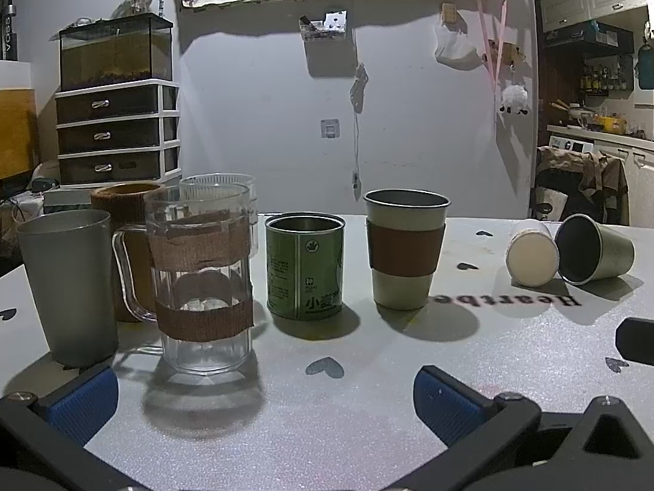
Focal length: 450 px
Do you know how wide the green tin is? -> 2.7 in
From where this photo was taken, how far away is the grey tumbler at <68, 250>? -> 12.1 in
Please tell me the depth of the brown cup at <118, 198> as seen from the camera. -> 14.6 in
